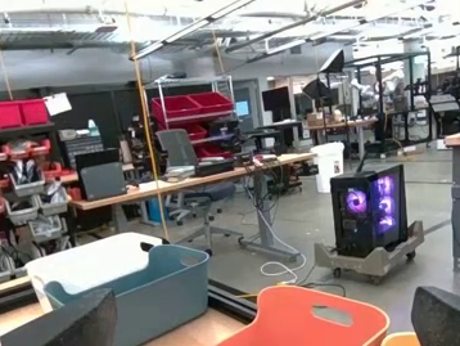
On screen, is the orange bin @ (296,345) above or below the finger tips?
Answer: below
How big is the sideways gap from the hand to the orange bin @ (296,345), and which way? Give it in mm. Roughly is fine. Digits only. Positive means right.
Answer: 67
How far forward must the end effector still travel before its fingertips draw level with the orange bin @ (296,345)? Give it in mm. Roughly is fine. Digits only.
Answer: 274
